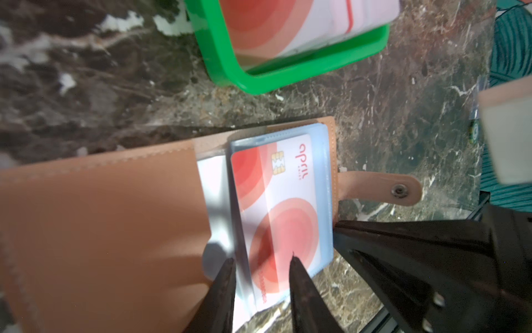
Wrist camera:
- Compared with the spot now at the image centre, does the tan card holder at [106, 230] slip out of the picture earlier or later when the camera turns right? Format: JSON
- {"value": "earlier"}
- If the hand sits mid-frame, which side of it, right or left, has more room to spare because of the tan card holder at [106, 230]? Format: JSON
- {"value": "right"}
